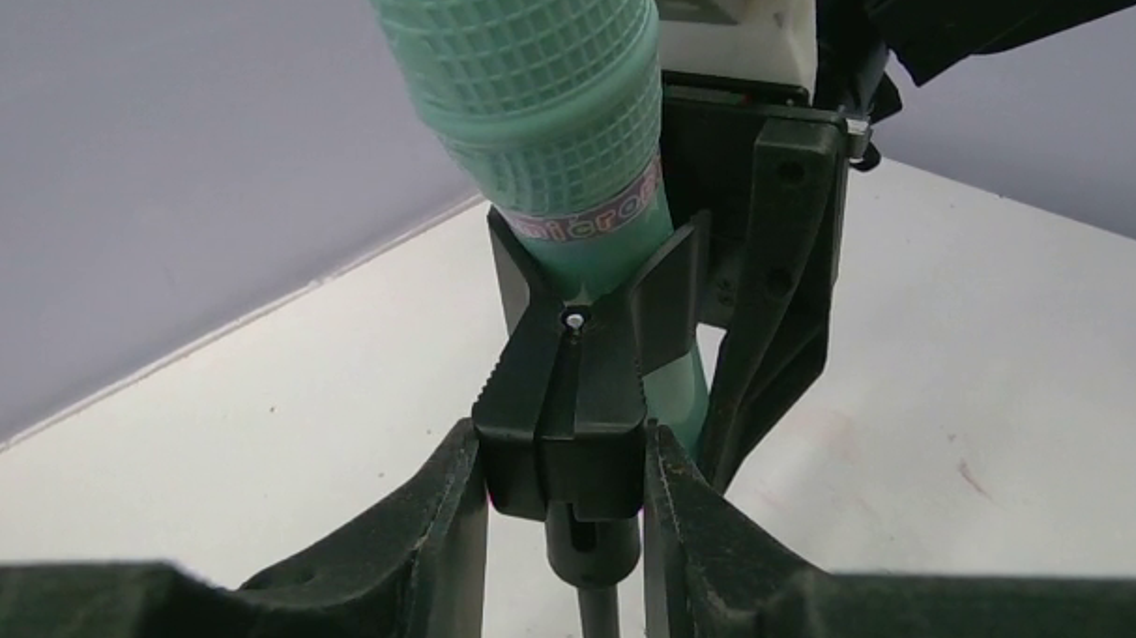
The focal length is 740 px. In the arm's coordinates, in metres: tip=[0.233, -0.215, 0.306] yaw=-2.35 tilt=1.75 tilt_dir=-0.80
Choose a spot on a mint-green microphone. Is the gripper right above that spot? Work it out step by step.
Mint-green microphone: pixel (513, 4)
Where the gripper would land: (572, 443)
Error right in the image: about 0.001 m
Error up in the image: about 0.013 m
Image right, in the arm's axes = (cos(yaw), sin(yaw)) = (cos(-2.35), sin(-2.35)) = (-0.703, -0.711)
Image up, in the arm's axes = (-sin(yaw), cos(yaw)) = (0.711, -0.703)
Move = error right * image right + error up * image up = 0.001 * (-0.703, -0.711) + 0.013 * (0.711, -0.703) = (0.009, -0.010) m
New position = tip + move = (0.233, -0.215) + (0.009, -0.010) = (0.242, -0.225) m
Distance to move = sqrt(0.009^2 + (-0.010)^2) = 0.013 m
Lined up (within 0.02 m)? 0.013 < 0.02, so yes
